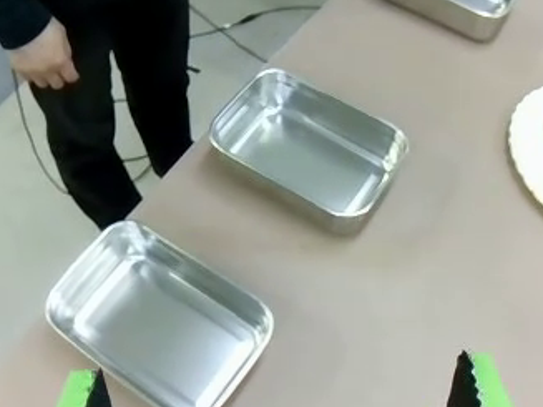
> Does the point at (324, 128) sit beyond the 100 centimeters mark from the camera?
Nope
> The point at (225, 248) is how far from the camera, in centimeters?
60.1 centimeters
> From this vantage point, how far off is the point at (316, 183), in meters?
0.640 meters
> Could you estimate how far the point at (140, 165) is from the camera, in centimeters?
176.0 centimeters
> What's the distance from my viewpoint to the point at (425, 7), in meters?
0.765 meters
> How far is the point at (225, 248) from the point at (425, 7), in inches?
17.0 inches
